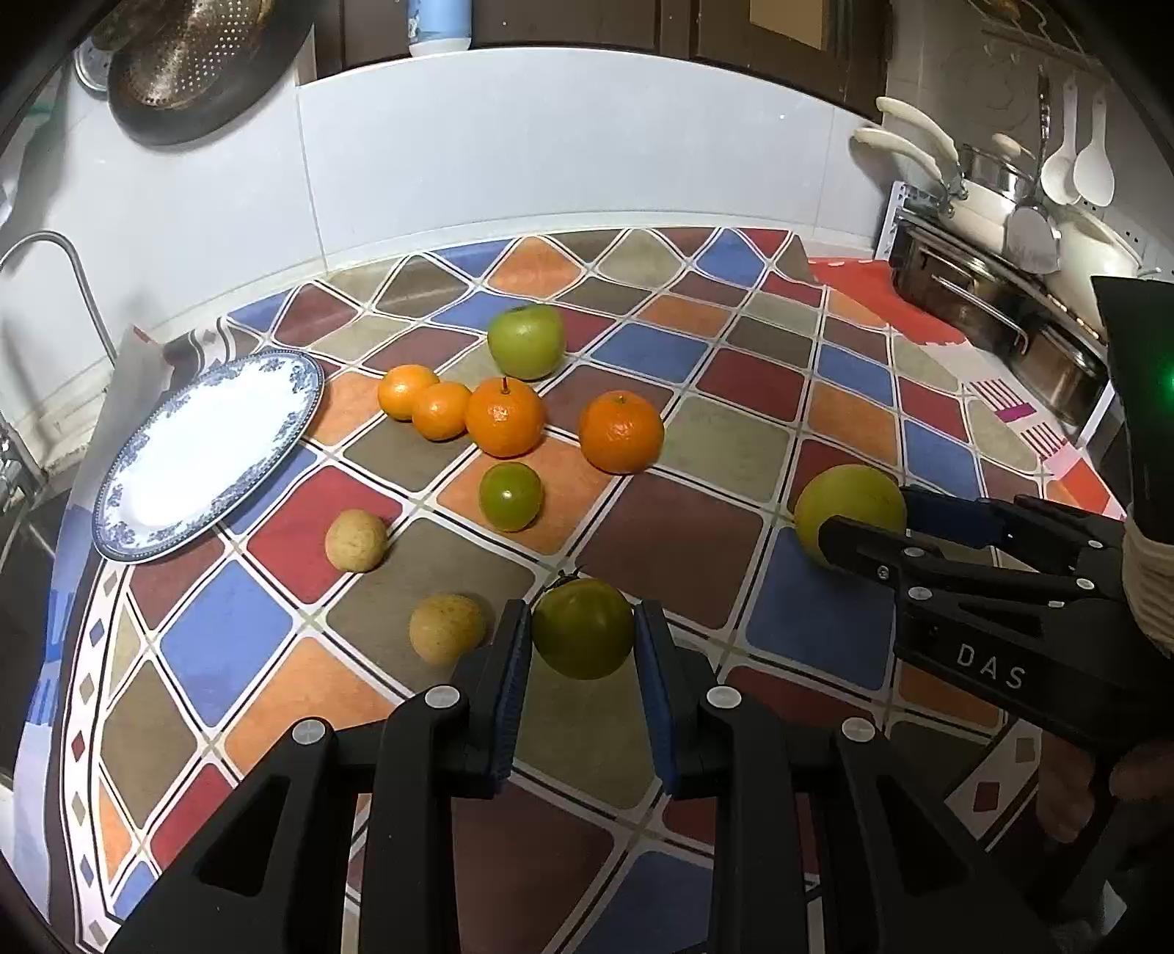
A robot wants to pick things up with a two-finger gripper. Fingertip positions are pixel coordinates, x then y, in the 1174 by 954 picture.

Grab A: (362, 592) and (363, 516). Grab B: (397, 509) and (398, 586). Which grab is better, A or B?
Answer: A

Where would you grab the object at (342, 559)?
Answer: [[319, 560], [409, 542]]

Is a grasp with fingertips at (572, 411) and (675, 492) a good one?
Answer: Yes

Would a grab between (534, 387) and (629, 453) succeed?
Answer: No

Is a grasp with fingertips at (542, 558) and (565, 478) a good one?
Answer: No

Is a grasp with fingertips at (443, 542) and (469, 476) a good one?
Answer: No

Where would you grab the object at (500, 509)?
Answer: [[459, 517], [567, 500]]

